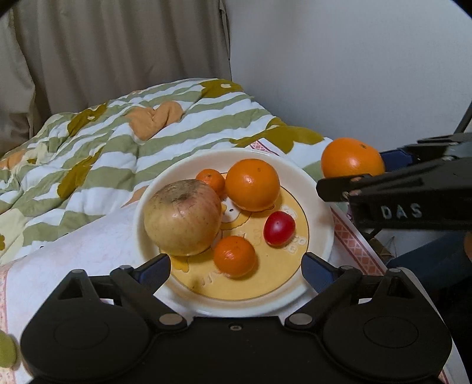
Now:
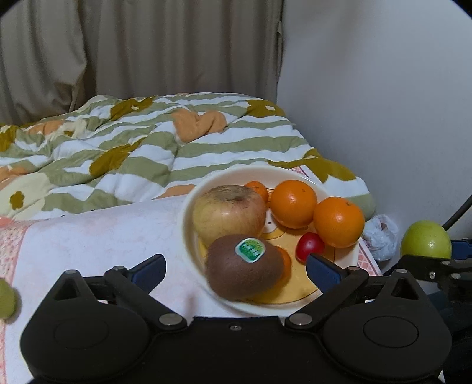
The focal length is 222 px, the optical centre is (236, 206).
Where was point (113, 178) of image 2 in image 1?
[80, 196]
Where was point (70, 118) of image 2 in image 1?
[30, 145]
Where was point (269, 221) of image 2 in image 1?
[230, 208]
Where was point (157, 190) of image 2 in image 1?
[124, 196]
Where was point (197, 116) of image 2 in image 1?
[152, 111]
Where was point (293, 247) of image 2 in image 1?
[261, 231]
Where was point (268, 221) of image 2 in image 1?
[229, 209]
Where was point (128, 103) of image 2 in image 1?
[84, 115]
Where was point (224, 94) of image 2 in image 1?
[177, 82]
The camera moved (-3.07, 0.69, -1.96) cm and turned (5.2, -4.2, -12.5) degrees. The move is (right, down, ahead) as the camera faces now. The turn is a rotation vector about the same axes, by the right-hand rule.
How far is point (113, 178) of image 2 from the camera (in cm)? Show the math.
Match in image 1: (80, 196)
Lens distortion: too large to triangulate
Estimated depth ≈ 50.0 cm
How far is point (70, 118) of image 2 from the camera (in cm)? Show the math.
Match in image 1: (30, 145)
Lens distortion: too large to triangulate
Estimated depth ≈ 79.3 cm
